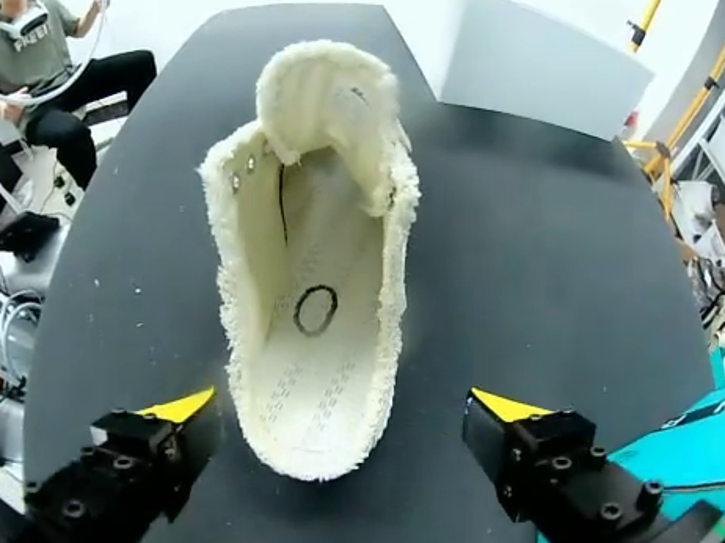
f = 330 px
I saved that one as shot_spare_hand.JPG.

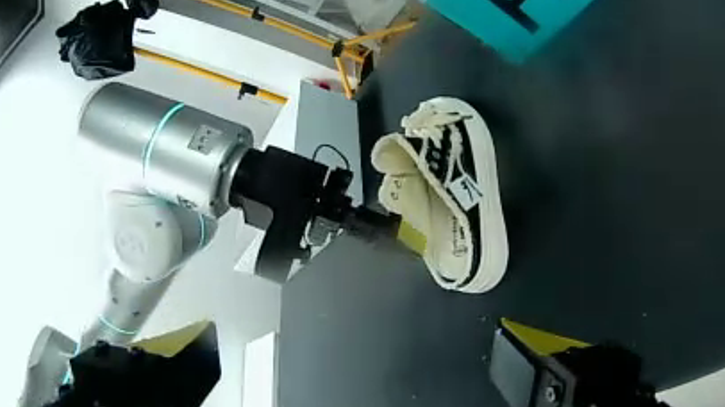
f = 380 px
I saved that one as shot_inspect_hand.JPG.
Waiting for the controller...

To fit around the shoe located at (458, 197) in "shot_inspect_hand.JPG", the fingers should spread 13 cm.
